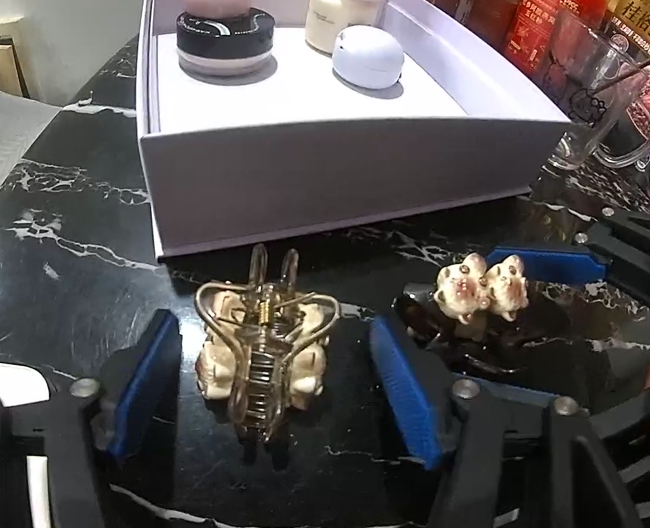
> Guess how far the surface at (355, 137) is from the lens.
5 inches
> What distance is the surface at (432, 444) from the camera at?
3 inches
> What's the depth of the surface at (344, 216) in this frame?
6 inches
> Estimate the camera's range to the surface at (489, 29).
13 inches
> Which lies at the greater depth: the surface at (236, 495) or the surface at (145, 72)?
the surface at (145, 72)
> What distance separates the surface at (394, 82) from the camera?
9 inches
